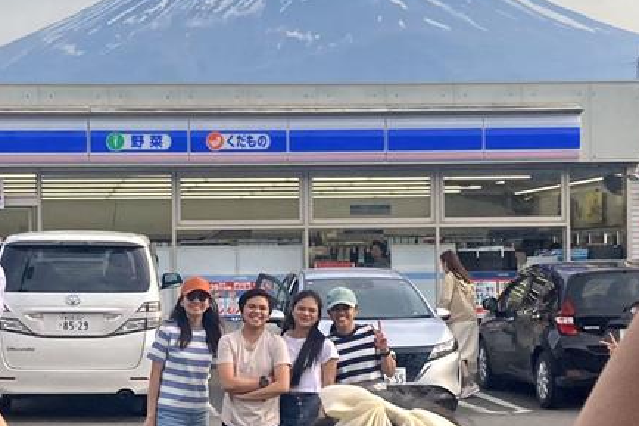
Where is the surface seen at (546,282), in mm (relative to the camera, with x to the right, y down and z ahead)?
(2709, 826, 15123)

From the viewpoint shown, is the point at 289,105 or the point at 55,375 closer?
the point at 55,375

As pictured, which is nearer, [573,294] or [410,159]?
[573,294]

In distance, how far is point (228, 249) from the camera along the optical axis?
21.5 meters

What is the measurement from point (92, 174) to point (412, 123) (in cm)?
555

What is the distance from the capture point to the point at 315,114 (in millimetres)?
21528

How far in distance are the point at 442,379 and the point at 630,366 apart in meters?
11.0

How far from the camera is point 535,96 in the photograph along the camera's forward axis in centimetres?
2209

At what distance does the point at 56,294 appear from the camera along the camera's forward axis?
13.2 m

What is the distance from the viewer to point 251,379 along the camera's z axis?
7.91 meters

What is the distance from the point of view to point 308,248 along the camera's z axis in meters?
21.7

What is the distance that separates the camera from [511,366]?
15654 millimetres

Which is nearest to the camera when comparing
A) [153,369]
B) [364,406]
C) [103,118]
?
[364,406]

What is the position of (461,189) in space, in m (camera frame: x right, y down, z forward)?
(2.47, -0.41, 22.11)

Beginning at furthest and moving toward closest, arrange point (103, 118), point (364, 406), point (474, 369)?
point (103, 118)
point (474, 369)
point (364, 406)

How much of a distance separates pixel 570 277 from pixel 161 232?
28.9ft

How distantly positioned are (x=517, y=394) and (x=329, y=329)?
7958 millimetres

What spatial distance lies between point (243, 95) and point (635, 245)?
728 centimetres

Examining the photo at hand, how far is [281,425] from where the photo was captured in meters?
8.33

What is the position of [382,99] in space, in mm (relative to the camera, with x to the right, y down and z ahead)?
(1066, -1929, 21774)

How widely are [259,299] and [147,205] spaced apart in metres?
13.8

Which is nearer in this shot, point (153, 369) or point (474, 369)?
point (153, 369)

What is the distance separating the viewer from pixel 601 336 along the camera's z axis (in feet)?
45.7
